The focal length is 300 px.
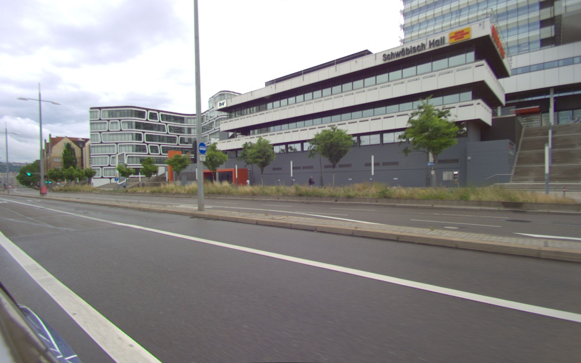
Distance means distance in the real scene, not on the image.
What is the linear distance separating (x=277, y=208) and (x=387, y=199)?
7.52 metres

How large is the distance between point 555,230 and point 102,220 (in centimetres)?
1900

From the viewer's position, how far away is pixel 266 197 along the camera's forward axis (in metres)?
28.0

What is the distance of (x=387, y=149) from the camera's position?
41.7m

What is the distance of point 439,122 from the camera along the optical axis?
20.3 metres

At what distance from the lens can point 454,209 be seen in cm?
1683

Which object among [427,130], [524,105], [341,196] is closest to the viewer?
[427,130]

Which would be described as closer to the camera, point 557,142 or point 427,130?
point 427,130

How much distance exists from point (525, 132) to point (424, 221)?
43925 mm

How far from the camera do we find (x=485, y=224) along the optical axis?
433 inches

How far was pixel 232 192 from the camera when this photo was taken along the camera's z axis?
35.1 metres

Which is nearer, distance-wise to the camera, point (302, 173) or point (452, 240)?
point (452, 240)

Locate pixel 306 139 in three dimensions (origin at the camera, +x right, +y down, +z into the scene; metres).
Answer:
(3.40, -6.44, 49.24)

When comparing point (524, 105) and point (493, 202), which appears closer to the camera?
point (493, 202)

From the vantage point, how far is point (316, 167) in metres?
49.9

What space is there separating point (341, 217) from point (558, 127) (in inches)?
1798

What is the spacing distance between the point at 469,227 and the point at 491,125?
36.2 meters

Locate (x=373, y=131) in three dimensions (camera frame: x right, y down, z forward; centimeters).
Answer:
(1205, -660, 4157)

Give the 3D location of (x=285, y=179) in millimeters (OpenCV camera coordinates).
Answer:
(-15, -213, 54505)

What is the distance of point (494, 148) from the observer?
3247 cm

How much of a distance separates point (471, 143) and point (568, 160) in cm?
992

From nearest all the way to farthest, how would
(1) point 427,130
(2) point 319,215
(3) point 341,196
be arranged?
(2) point 319,215, (1) point 427,130, (3) point 341,196

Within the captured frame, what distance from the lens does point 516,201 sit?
1563cm
